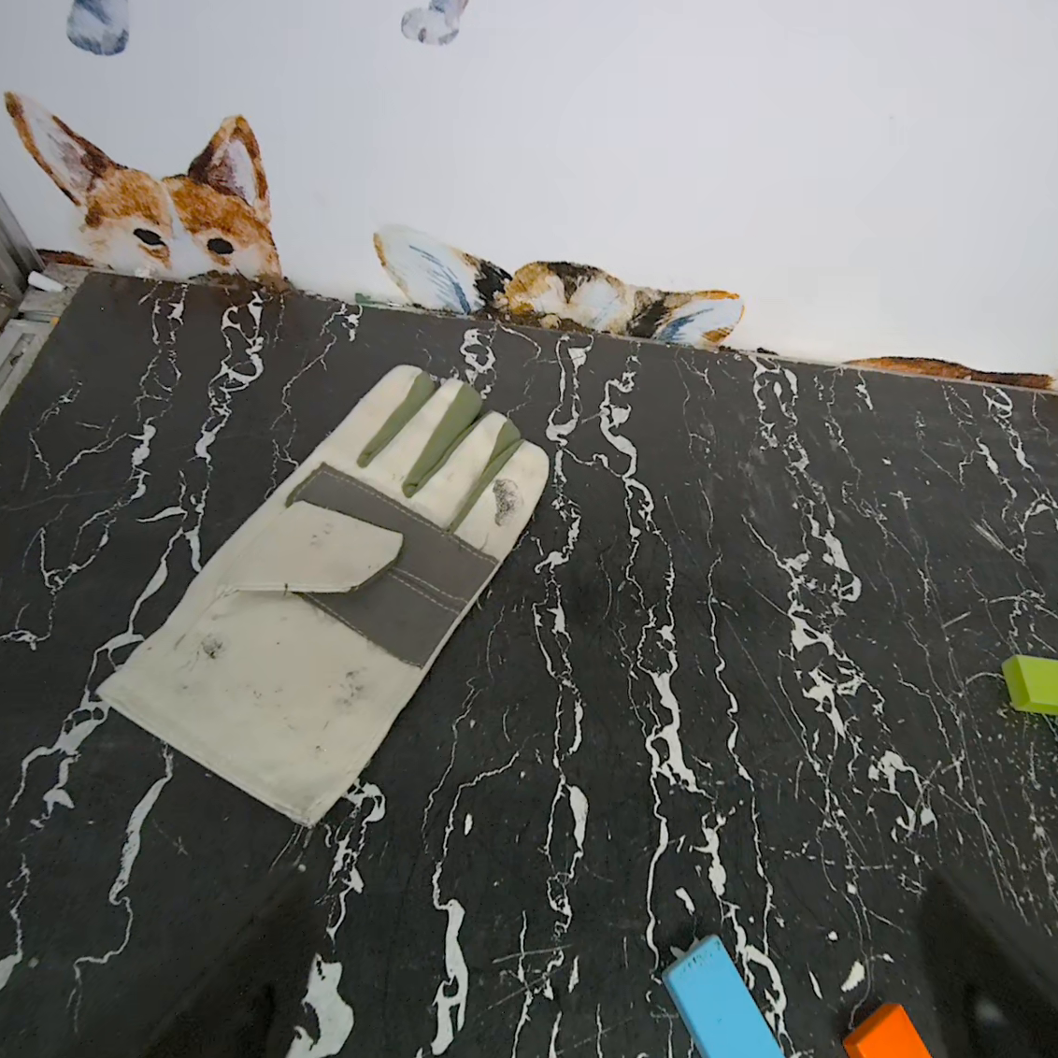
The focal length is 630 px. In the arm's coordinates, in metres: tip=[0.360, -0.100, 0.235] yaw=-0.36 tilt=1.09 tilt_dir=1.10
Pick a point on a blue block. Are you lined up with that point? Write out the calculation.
Blue block: pixel (709, 993)
Going straight down, the gripper lands at: (514, 976)
Error right in the picture: about 0.083 m
Error up in the picture: about -0.006 m
Picture right, in the arm's axes = (cos(yaw), sin(yaw)) = (cos(-0.36), sin(-0.36)) = (0.936, -0.352)
Picture up, in the arm's axes = (-sin(yaw), cos(yaw)) = (0.352, 0.936)
Move = error right * picture right + error up * picture up = 0.083 * (0.936, -0.352) + (-0.006) * (0.352, 0.936) = (0.076, -0.035) m
Goal = tip + move = (0.360, -0.100) + (0.076, -0.035) = (0.436, -0.135) m
Length of the move = sqrt(0.076^2 + (-0.035)^2) = 0.084 m
Lined up (within 0.02 m)? 0.084 >= 0.02, so no
